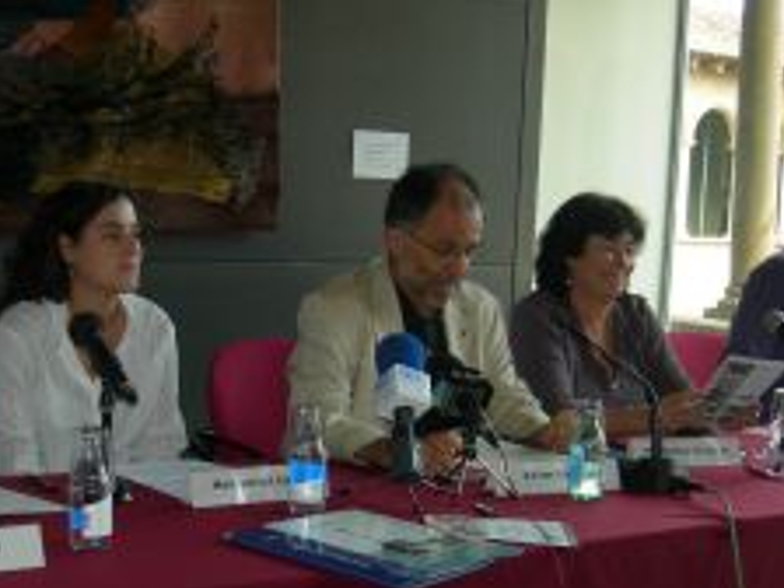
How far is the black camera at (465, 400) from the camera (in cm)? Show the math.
Opposite edges: (432, 353), (471, 447)
Physical size across the view: about 16.4 cm
Size in pixels = sqrt((471 - 432)^2 + (447 - 353)^2) = 102 px
Focal length: about 1310 px
Depth = focal length * physical size / size in pixels = 1310 * 16.4 / 102 = 210.6 cm
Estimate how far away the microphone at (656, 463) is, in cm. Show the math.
Opposite edges: (629, 361), (659, 494)
Physical size across the view: about 28.4 cm
Size in pixels = sqrt((659 - 629)^2 + (494 - 361)^2) = 136 px
Depth = focal length * physical size / size in pixels = 1310 * 28.4 / 136 = 273.6 cm
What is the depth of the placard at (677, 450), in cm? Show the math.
Opposite edges: (625, 454), (744, 451)
Physical size across the view: about 27.5 cm
Size in pixels = sqrt((744 - 625)^2 + (454 - 451)^2) = 119 px
Depth = focal length * physical size / size in pixels = 1310 * 27.5 / 119 = 302.7 cm
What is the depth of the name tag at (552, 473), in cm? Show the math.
Opposite edges: (481, 459), (616, 460)
Physical size across the view: about 27.9 cm
Size in pixels = sqrt((616 - 481)^2 + (460 - 459)^2) = 135 px
Depth = focal length * physical size / size in pixels = 1310 * 27.9 / 135 = 270.7 cm
